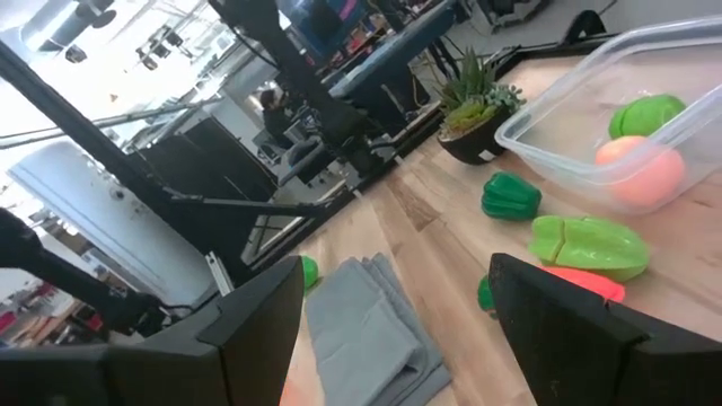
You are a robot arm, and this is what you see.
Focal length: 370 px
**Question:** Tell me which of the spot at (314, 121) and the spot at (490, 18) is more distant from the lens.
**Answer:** spot at (490, 18)

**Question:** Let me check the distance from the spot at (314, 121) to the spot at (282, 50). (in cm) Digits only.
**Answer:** 13.8

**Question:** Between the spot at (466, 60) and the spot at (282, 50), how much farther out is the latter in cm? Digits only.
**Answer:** 12.5

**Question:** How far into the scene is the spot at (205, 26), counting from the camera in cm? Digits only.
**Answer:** 408.9

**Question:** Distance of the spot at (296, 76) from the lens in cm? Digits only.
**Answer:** 64.3

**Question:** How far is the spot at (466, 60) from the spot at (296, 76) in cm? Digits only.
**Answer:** 29.8

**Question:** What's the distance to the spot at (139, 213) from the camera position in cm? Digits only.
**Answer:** 366.3

